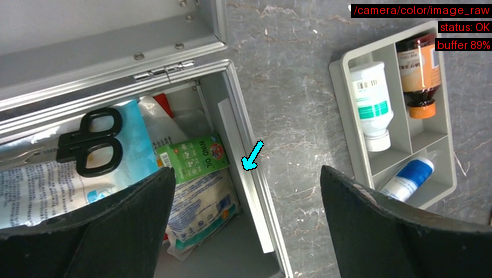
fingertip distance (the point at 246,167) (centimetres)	1.4
